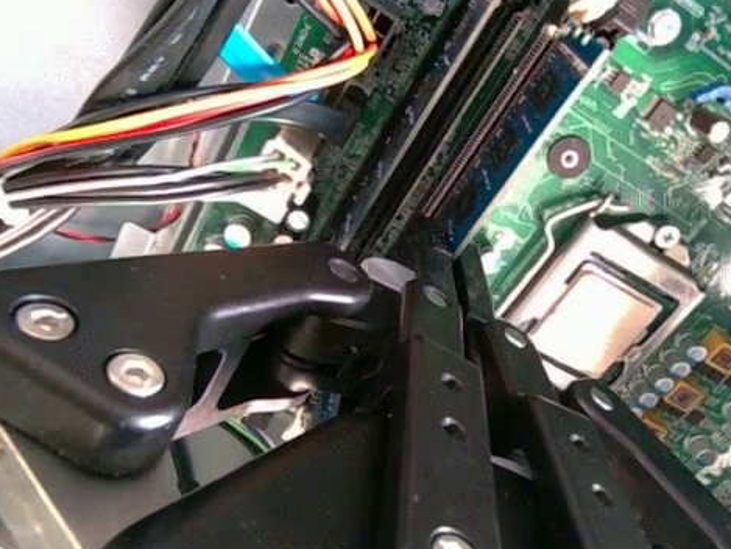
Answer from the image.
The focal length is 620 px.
pixel column 459, row 0 camera distance:
150 mm
farther from lens, pixel column 381, row 55 or pixel column 198, row 58:
pixel column 381, row 55
pixel column 725, row 120 to pixel column 381, row 55 straight line:
89 mm
distance from camera to pixel column 165, row 376:
76 mm
measured depth of pixel column 619, row 108:
164 mm
pixel column 725, row 120 camera distance:
154 mm
pixel column 642, row 426 z distance from camera:
114 mm
